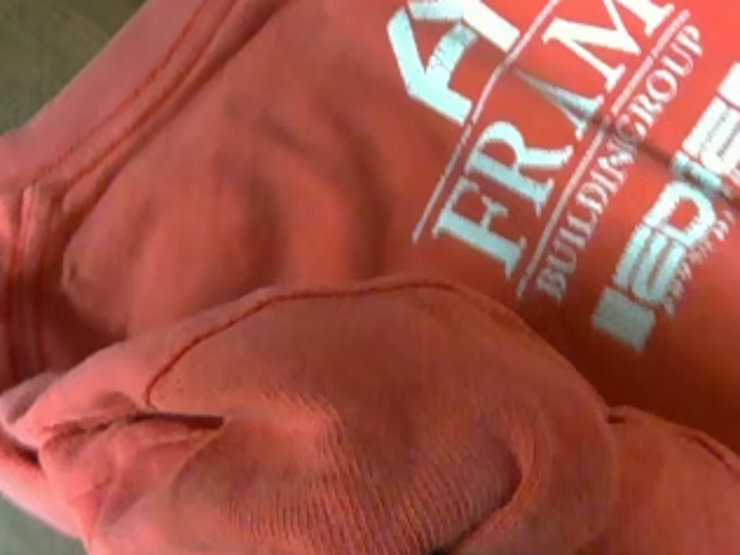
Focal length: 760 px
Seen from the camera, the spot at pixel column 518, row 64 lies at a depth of 8 in.
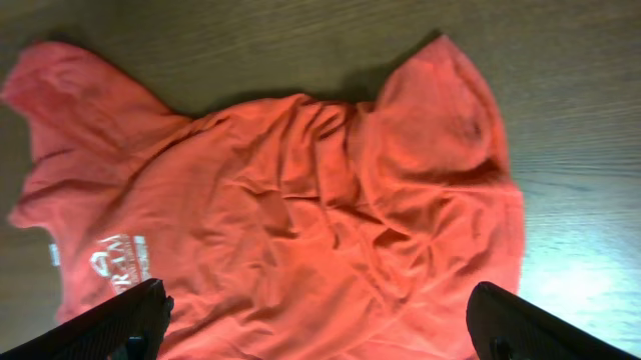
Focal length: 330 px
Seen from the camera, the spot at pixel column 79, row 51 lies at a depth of 14 in.
